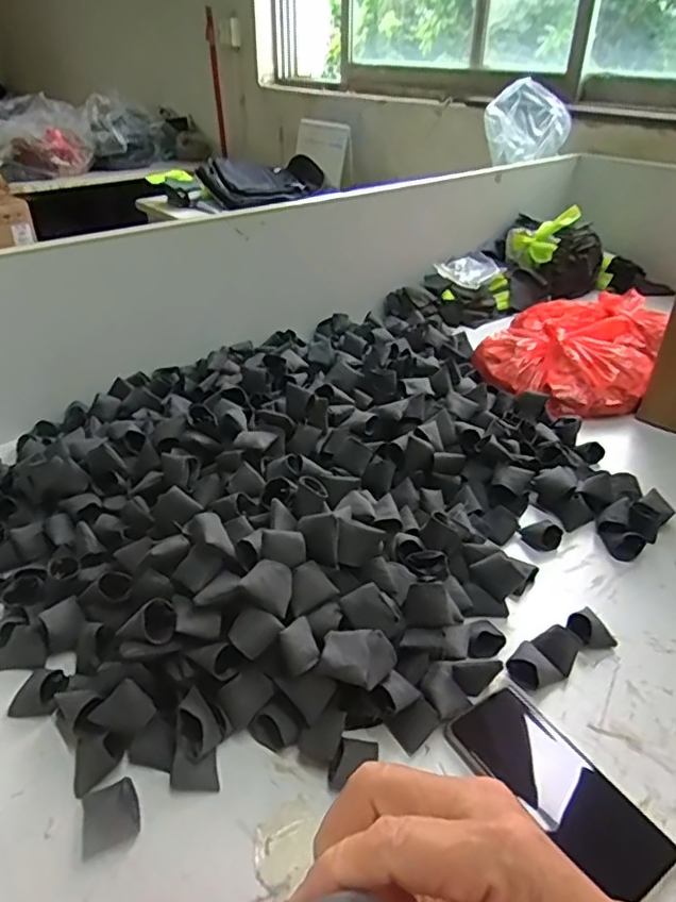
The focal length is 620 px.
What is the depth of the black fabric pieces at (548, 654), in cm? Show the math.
Edges: (510, 678), (580, 641)
Actual span ≈ 6.9 cm
Span in the image = √((580 - 510)² + (678 - 641)²) = 79 px
Distance = focal length × actual span / span in the image = 620 × 6.9 / 79 = 54.2 cm
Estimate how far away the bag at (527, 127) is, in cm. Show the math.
Edges: (527, 77), (527, 162)
Actual span ≈ 18.2 cm
Span in the image = 162 - 77 = 85 px
Distance = focal length × actual span / span in the image = 620 × 18.2 / 85 = 132.8 cm
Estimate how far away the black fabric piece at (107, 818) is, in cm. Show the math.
Edges: (128, 777), (83, 860)
Actual span ≈ 6.7 cm
Span in the image = √((128 - 83)² + (860 - 777)²) = 94 px
Distance = focal length × actual span / span in the image = 620 × 6.7 / 94 = 44.2 cm
